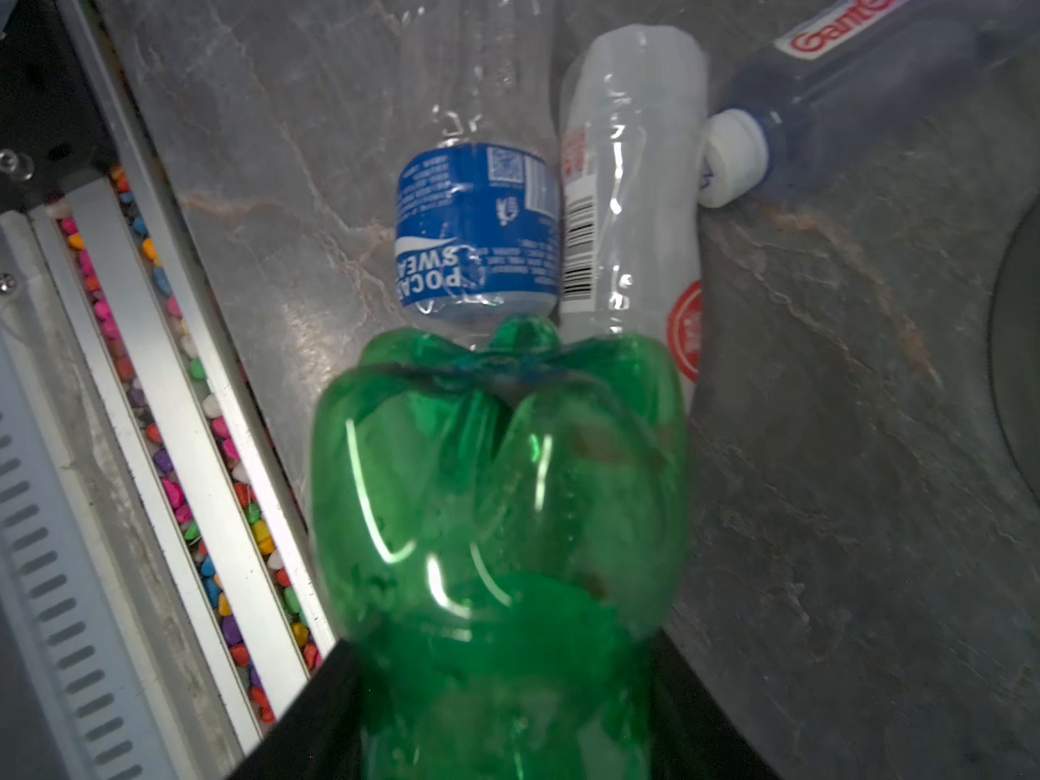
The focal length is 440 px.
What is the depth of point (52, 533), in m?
0.201
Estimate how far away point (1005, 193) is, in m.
0.213
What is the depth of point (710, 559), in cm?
20.5
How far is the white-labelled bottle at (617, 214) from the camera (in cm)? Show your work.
Physical size ~ 4.7 cm
Edge pixels: (565, 213), (695, 217)
Apparent size = sqrt((695 - 565)**2 + (217 - 213)**2) = 130 px
Distance = focal length * physical size / apparent size = 440 * 4.7 / 130 = 15.9 cm
